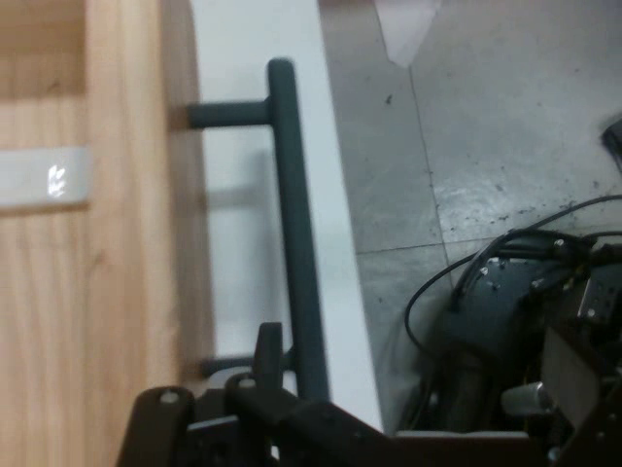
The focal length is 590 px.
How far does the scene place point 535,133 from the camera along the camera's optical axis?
100.5 centimetres

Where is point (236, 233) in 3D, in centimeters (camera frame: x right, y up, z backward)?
(-4.5, -0.1, -35.0)

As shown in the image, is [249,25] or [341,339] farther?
[249,25]

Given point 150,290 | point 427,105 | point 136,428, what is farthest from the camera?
point 427,105

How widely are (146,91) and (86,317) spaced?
0.435 feet

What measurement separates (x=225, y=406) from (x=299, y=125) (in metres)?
0.191

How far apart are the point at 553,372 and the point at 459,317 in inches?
24.29

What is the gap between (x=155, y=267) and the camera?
0.226 meters

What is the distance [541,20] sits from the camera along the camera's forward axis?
42.20 inches

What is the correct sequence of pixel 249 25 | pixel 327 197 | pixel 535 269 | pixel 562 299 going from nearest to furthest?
1. pixel 327 197
2. pixel 249 25
3. pixel 562 299
4. pixel 535 269

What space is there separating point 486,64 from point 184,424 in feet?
3.408

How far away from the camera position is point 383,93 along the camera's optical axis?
1.019m

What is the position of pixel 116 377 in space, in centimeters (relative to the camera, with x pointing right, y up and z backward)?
(-7.1, -5.3, -21.6)

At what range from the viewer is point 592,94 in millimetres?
1031

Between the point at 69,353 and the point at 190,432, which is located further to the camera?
the point at 69,353

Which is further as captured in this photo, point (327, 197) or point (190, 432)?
point (327, 197)

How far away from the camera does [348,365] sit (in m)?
0.325

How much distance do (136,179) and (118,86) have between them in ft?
0.140

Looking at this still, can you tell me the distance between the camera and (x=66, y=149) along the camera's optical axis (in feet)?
1.066

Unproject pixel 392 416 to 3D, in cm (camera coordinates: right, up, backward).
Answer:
(11.7, -26.9, -86.3)

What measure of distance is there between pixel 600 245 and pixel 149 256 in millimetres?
749

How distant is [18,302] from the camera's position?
31.5 cm

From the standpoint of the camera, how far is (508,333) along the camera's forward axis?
2.490 ft
